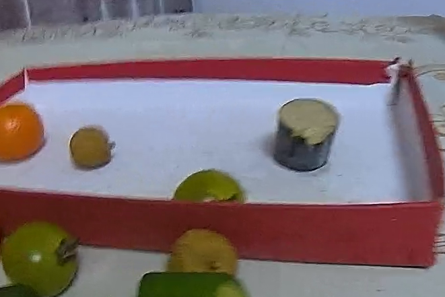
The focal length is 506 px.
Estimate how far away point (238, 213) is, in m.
0.208
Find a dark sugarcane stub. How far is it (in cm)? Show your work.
Position in the image: (306, 134)
Opposite edges: (300, 171), (311, 98)
Size in the image = √((311 - 300)² + (171 - 98)²) = 74 px
Real size ≈ 4.3 cm
Distance from the camera = focal length × real size / size in the image = 506 × 4.3 / 74 = 29.4 cm
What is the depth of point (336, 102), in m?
0.367
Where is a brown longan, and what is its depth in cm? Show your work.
Position in the image: (91, 146)
Opposite edges: (90, 126), (90, 170)
Size in the image = 170 - 126 = 44 px
Real size ≈ 2.6 cm
Distance from the camera = focal length × real size / size in the image = 506 × 2.6 / 44 = 29.9 cm
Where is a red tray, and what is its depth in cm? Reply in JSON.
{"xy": [227, 225], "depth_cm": 21.2}
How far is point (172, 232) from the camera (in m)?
0.217
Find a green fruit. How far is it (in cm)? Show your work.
Position in the image: (209, 186)
Opposite edges: (178, 185), (240, 186)
Size in the image = √((240 - 178)² + (186 - 185)²) = 62 px
Real size ≈ 2.9 cm
Distance from the camera = focal length × real size / size in the image = 506 × 2.9 / 62 = 23.7 cm
